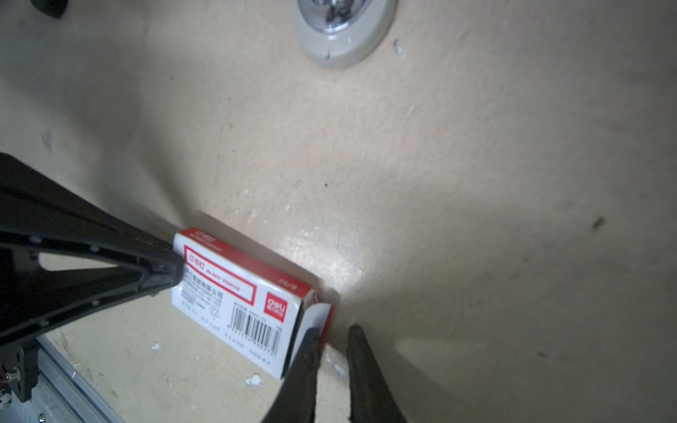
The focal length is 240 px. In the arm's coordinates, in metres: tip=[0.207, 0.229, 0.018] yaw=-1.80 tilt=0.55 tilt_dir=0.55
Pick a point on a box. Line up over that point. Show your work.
Box: pixel (252, 304)
Going straight down, the gripper lands at: (338, 335)
Error right in the picture ≈ -0.035 m
Error up in the picture ≈ 0.011 m
Picture right, in the arm's axes = (cos(yaw), sin(yaw)) = (cos(-1.80), sin(-1.80)) = (-0.227, -0.974)
Picture up, in the arm's axes = (-sin(yaw), cos(yaw)) = (0.974, -0.227)
Move = error right * picture right + error up * picture up = -0.035 * (-0.227, -0.974) + 0.011 * (0.974, -0.227) = (0.019, 0.032) m
Goal = tip + move = (0.207, 0.229) + (0.019, 0.032) = (0.226, 0.261) m
Distance to move = sqrt(0.019^2 + 0.032^2) = 0.037 m
Already lined up (within 0.02 m)? 0.037 >= 0.02, so no
